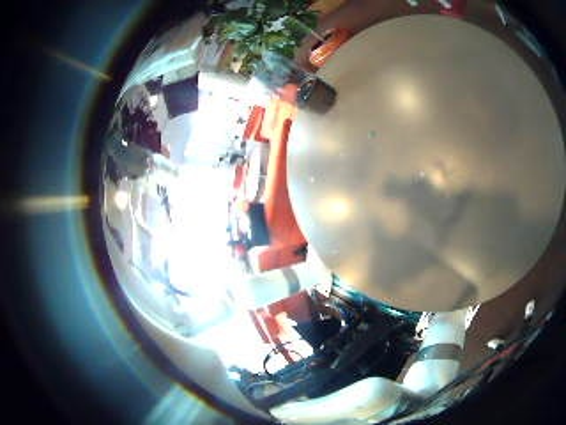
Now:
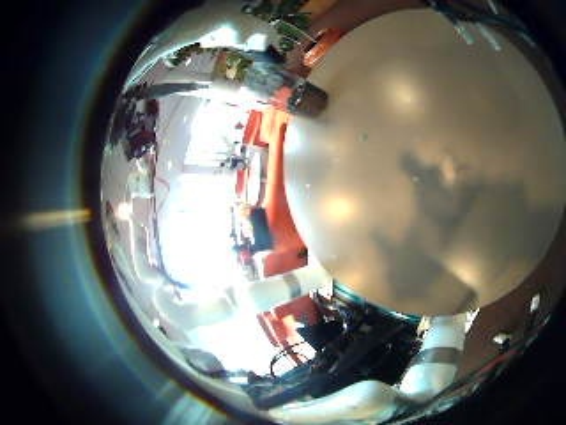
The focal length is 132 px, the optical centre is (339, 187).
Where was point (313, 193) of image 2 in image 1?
[317, 189]
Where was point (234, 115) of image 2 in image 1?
[235, 110]
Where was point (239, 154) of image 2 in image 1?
[239, 150]
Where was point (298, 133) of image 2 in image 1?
[303, 128]
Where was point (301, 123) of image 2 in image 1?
[307, 118]
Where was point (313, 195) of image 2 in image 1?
[317, 191]
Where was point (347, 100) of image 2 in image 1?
[355, 98]
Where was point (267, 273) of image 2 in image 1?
[263, 269]
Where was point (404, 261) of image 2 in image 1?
[405, 257]
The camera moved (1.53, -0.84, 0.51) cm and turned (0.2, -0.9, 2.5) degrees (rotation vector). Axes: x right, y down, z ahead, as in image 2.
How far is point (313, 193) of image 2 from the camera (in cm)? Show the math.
In image 1: (317, 189)
Lens distortion: small
Corrected for the turn = (317, 189) rotated by (-0.2, 0.9, -2.5) degrees = (319, 190)
Shift in x = 319 - 313 = 6 px, too small to triangulate
Estimated depth: about 39.4 cm
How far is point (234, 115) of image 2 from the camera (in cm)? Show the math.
In image 1: (235, 110)
Lens distortion: too large to triangulate
Estimated depth: about 367.6 cm
